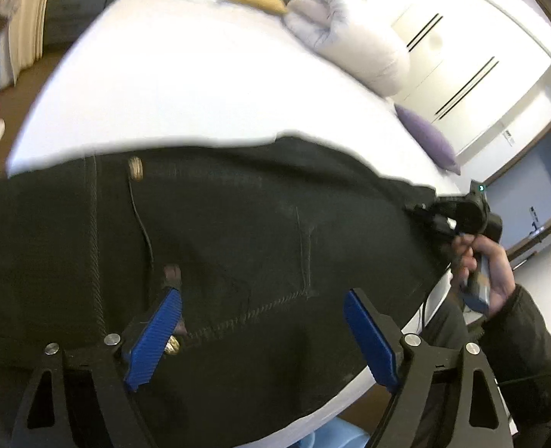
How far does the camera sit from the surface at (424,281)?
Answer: 29.7 centimeters.
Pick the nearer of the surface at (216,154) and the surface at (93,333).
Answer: The surface at (93,333).
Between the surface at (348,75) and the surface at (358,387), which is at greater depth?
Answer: The surface at (348,75).
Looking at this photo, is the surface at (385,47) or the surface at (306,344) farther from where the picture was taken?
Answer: The surface at (385,47).
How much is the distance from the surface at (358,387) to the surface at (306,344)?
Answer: 8.9 centimeters.
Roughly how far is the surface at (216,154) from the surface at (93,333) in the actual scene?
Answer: 17.9 centimeters.
